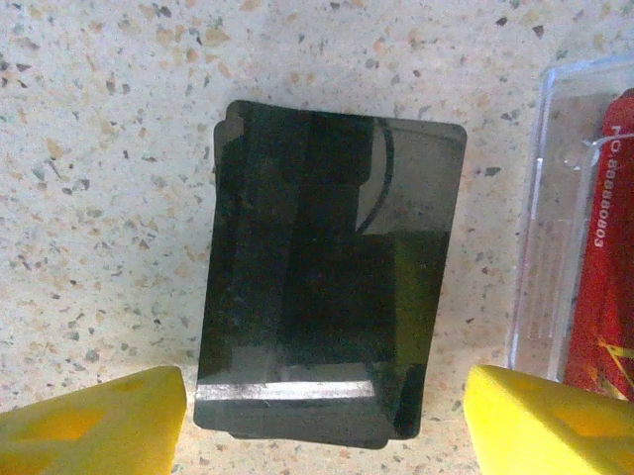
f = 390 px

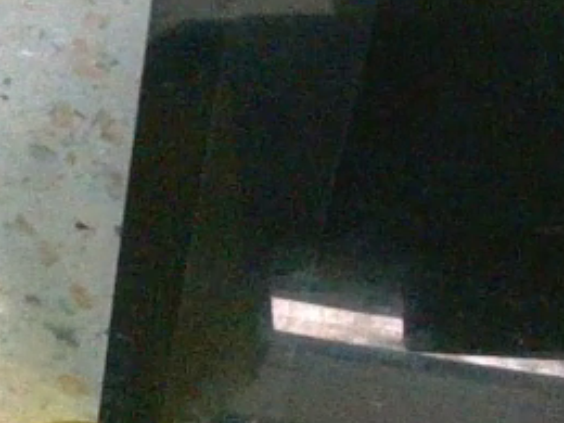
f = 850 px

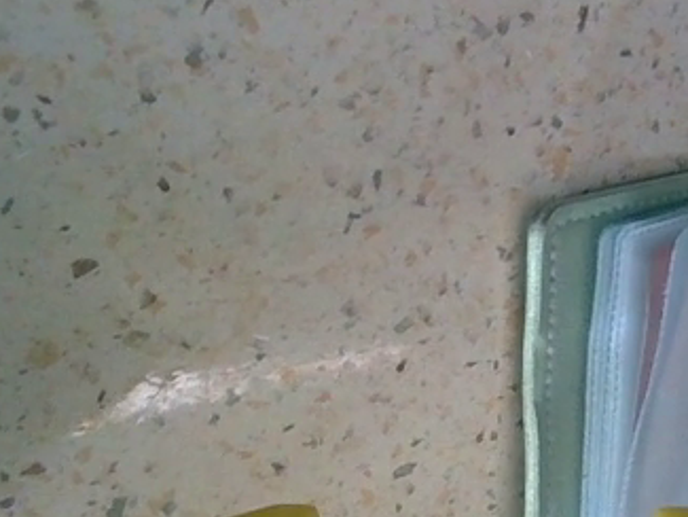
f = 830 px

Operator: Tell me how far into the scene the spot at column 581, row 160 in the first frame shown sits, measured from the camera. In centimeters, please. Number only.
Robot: 9.1
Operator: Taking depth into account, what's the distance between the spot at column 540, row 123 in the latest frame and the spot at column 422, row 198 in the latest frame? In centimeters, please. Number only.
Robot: 2.6
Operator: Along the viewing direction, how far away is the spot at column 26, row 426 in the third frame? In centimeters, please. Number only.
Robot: 10.9
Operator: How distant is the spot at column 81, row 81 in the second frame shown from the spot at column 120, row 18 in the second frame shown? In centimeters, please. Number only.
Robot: 0.8
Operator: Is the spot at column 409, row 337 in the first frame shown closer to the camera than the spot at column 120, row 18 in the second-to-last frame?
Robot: No
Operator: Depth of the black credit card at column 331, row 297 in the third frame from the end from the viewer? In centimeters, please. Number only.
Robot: 9.8
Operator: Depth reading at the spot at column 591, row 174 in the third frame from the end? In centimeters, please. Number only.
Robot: 9.3
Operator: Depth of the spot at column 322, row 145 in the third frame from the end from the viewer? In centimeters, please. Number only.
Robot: 8.8
